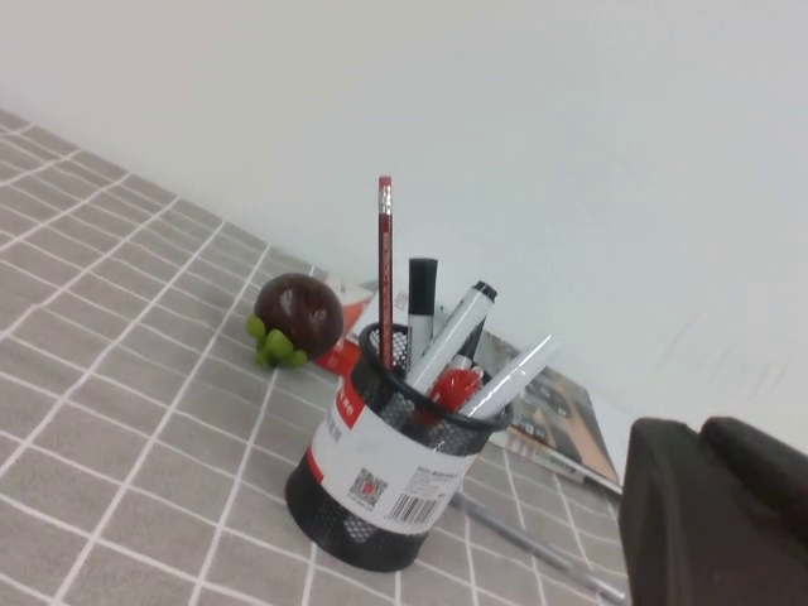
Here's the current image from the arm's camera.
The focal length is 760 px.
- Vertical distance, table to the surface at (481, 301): 14 cm
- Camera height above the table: 24 cm
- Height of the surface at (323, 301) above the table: 6 cm
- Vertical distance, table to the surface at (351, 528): 2 cm
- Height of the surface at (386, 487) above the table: 5 cm
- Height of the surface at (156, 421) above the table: 0 cm
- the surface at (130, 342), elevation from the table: 0 cm
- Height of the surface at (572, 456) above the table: 2 cm
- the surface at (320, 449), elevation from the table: 4 cm
